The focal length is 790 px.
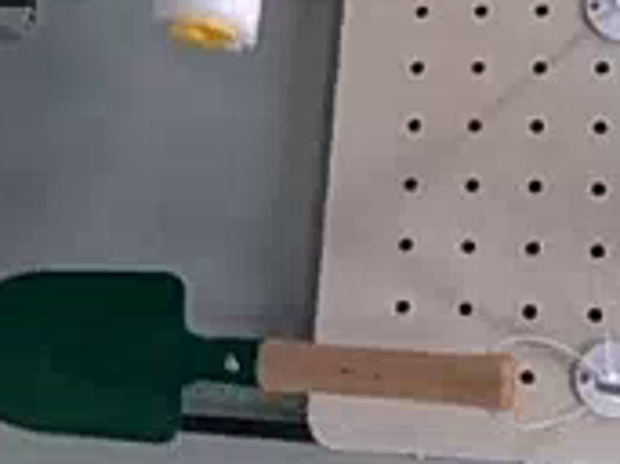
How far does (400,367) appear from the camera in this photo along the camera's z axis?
26.2cm

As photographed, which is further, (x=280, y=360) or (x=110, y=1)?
(x=110, y=1)

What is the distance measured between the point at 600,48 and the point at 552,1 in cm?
3.3

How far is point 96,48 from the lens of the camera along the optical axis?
0.464m

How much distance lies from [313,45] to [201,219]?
0.362 feet

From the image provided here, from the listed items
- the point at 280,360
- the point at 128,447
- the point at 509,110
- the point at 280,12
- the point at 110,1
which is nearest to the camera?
the point at 280,360

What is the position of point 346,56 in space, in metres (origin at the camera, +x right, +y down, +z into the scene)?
(0.019, -0.086, 0.392)

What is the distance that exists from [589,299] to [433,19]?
0.508 feet

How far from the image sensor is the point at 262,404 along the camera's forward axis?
1.273 ft

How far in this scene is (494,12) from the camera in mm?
377

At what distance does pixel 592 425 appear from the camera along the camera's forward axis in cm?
32.3

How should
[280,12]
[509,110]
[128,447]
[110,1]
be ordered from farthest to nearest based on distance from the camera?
[110,1] > [280,12] > [128,447] > [509,110]

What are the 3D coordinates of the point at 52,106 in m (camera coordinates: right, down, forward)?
(-0.140, -0.068, 0.463)

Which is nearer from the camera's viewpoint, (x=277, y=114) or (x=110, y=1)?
(x=277, y=114)

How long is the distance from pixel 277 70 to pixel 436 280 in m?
0.152

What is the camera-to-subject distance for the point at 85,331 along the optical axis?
29.6cm

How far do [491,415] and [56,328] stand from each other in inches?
7.12

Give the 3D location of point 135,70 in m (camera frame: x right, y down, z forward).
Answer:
(-0.093, -0.088, 0.455)

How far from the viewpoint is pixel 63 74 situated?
1.529ft

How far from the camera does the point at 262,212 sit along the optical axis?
416 mm

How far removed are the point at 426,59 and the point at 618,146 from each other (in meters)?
0.100

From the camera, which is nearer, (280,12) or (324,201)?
(324,201)

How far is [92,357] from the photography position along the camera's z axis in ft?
0.967
